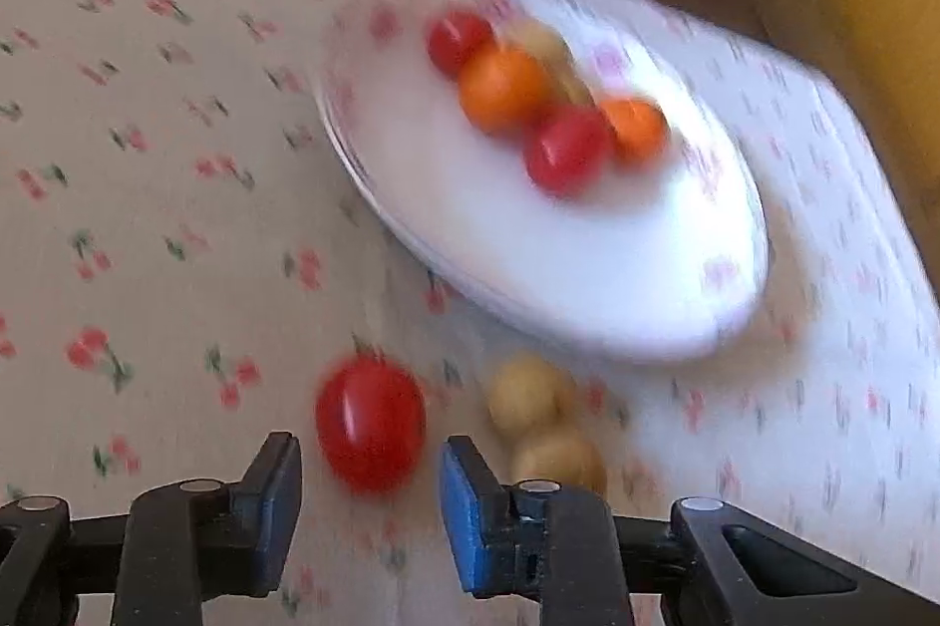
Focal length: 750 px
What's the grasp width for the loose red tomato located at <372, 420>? Around 2.9 cm.
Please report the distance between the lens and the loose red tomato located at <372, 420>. Around 18.7 cm.
